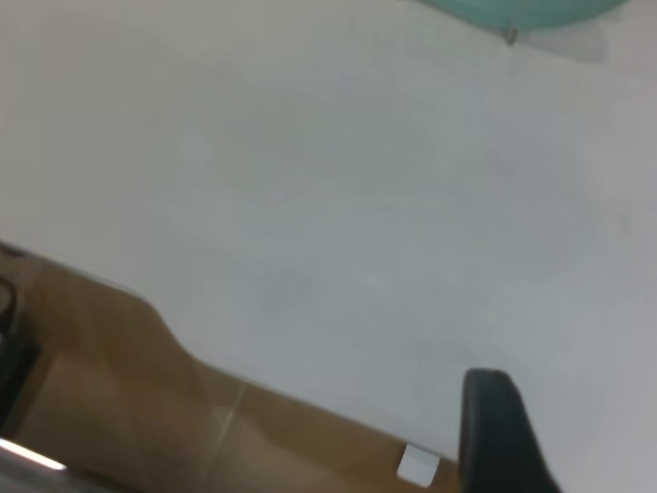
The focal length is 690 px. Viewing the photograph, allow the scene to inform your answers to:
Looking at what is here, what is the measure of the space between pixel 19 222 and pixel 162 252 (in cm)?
9.1

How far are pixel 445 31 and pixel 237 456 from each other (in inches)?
31.38

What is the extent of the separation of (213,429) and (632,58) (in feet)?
2.738

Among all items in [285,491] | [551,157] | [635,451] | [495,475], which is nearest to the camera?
[495,475]

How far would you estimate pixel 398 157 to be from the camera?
465 mm

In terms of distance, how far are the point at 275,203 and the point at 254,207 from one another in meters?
0.014

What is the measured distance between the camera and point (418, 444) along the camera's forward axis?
1.350 ft

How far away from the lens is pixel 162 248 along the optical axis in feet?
1.442

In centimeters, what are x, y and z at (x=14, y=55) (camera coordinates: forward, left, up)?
(47.4, 21.1, 12.9)

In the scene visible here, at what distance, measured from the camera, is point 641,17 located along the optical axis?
0.504 metres

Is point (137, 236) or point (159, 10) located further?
point (159, 10)

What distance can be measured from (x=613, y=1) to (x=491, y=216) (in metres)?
0.158

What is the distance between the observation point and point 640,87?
1.600 feet

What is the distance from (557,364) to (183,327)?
0.756ft

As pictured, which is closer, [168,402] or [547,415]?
[547,415]

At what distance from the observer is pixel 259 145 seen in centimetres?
46.3

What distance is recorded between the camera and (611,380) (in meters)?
0.428

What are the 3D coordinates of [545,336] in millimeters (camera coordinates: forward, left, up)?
(434, -135, -56)

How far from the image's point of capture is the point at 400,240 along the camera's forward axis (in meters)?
0.448

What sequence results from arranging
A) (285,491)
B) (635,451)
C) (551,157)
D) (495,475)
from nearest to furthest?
1. (495,475)
2. (635,451)
3. (551,157)
4. (285,491)

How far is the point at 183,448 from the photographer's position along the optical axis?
1093 millimetres

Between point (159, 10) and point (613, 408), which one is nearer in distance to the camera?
point (613, 408)

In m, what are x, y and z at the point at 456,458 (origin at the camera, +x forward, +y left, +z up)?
(0.411, -0.075, -0.125)
